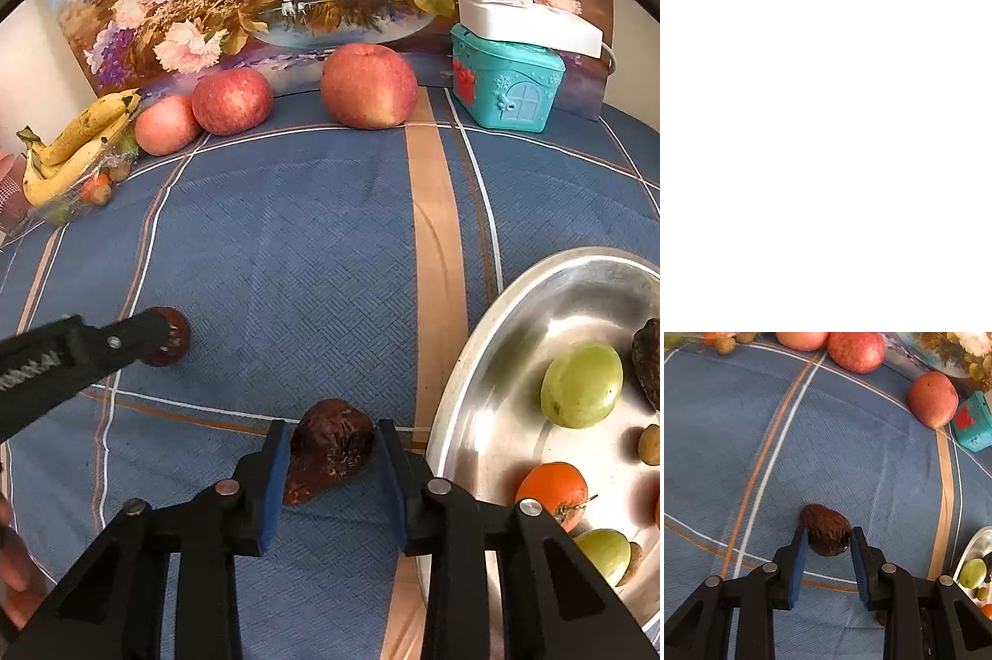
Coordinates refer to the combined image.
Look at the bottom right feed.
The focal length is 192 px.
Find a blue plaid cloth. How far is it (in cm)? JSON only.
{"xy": [699, 436], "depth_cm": 13.9}
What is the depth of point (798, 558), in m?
0.084
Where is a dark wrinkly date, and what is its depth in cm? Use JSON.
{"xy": [825, 530], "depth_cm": 11.8}
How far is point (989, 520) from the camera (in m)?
0.229
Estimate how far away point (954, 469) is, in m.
0.227
